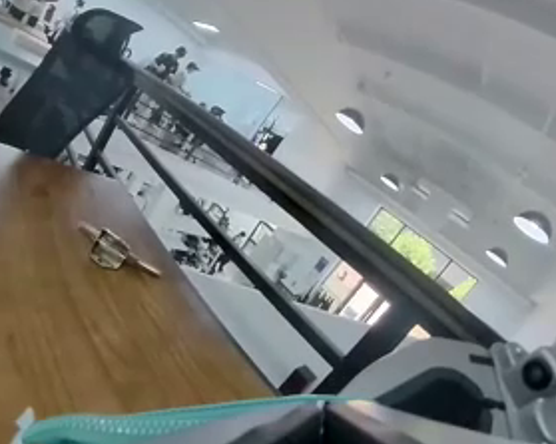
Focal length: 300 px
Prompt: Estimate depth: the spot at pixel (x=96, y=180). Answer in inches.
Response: 28.3

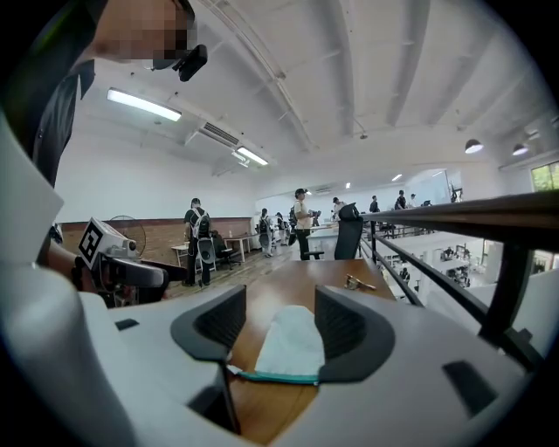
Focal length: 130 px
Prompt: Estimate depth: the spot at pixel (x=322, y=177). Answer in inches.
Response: 154.1

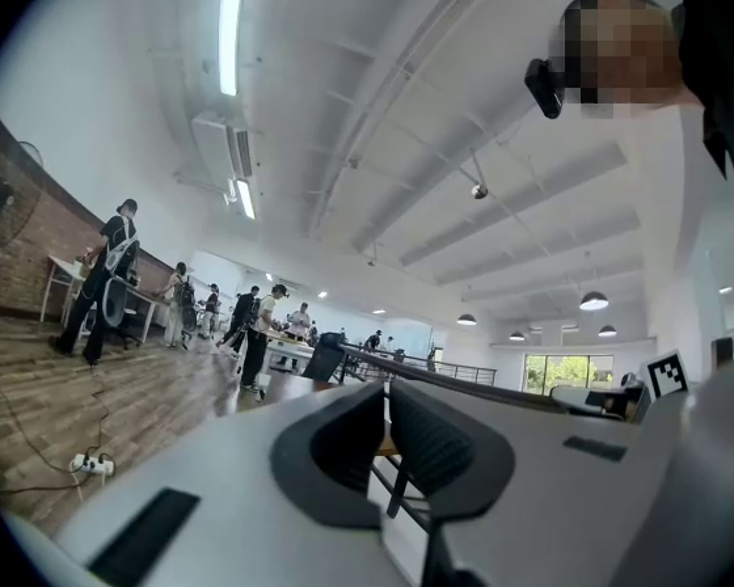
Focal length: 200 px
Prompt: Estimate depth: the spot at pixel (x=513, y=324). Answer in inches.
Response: 220.1

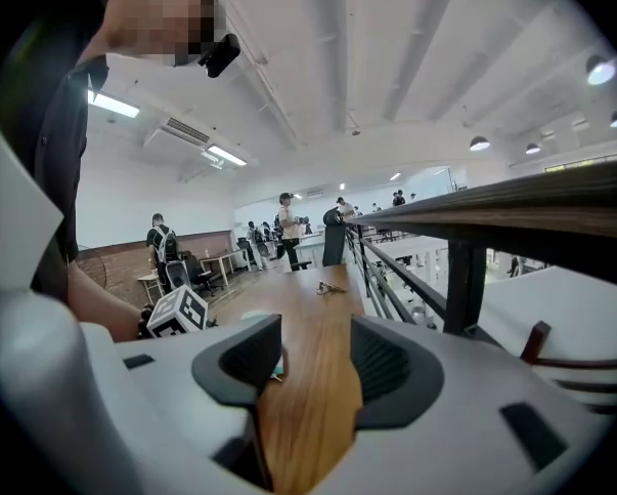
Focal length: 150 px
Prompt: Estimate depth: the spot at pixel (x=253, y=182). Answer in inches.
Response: 170.7

